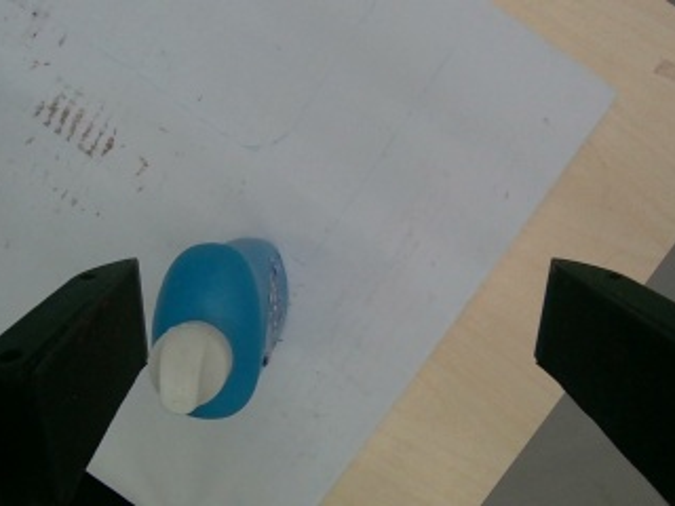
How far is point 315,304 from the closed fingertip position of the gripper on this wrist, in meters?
0.26

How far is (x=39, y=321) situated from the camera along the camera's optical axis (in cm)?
6.7

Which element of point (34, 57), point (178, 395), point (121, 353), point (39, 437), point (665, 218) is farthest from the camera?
point (665, 218)

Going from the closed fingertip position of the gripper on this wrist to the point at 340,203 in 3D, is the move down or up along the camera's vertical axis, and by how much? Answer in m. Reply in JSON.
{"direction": "up", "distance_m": 0.046}

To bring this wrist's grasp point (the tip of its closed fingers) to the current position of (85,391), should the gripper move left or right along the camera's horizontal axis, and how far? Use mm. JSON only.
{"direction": "left", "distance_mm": 40}

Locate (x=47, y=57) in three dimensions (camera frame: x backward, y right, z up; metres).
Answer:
(-0.356, -0.239, 0.161)

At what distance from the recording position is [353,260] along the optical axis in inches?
14.66

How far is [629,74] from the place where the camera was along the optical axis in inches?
15.44

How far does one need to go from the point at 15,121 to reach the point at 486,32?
15.30 inches

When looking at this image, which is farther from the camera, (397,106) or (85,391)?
(397,106)

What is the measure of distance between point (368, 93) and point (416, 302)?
0.17 m

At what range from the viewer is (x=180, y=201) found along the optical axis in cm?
36.5

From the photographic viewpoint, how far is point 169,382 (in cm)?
17.3

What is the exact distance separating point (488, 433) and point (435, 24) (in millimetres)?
340

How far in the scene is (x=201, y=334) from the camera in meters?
0.18

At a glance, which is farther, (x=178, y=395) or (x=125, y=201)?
(x=125, y=201)

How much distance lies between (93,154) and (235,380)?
0.857 ft

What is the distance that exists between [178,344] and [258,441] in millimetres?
231

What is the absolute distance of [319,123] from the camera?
36.7 centimetres

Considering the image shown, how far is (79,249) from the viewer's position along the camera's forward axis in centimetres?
36.3

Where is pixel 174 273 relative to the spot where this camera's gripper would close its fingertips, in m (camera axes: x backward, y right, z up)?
(-0.095, -0.075, -0.003)

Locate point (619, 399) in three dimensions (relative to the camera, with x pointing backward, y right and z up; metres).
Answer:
(-0.082, 0.048, -0.025)

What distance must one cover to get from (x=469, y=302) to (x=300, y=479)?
204 millimetres

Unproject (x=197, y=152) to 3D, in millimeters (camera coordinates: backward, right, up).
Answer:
(-364, -114, 81)

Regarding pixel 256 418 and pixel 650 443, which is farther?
pixel 256 418

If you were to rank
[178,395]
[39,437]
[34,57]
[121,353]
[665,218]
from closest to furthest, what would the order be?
[39,437] → [121,353] → [178,395] → [34,57] → [665,218]

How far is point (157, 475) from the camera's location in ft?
1.22
